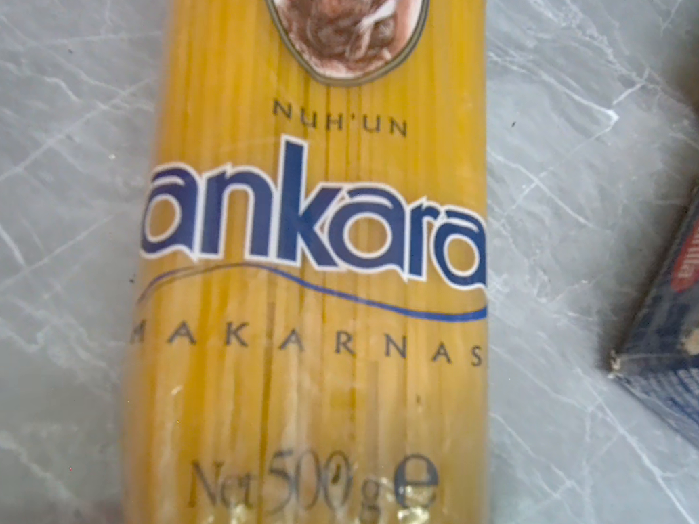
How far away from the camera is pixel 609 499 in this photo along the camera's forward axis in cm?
11.6

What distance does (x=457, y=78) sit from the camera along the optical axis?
10.7 cm

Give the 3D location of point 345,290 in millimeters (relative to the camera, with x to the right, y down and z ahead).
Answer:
(-1, 5, 86)

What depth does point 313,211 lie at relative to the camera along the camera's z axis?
3.51 inches

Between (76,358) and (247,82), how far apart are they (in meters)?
0.069

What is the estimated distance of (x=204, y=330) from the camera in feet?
0.264

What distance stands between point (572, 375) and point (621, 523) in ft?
0.126

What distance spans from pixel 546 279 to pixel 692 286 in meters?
0.033

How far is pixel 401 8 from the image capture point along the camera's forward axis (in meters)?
0.106

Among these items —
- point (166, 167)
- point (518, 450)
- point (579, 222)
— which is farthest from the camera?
point (579, 222)

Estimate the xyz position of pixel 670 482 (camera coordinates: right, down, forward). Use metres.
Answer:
(0.089, 0.057, 0.121)

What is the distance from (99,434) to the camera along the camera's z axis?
0.099 meters

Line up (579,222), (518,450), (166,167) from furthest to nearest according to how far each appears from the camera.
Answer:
(579,222)
(518,450)
(166,167)

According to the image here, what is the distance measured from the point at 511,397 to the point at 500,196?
0.174 feet

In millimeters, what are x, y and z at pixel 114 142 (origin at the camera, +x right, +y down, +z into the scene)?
(-58, -27, 117)

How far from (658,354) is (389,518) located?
0.257 feet

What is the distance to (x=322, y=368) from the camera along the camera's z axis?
0.081 meters

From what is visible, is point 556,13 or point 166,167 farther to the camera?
point 556,13

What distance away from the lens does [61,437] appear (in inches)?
3.85

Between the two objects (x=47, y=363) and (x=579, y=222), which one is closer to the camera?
(x=47, y=363)

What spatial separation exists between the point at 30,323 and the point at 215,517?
0.212 ft

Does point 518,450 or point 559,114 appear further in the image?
point 559,114

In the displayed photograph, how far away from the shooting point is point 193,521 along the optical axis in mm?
71
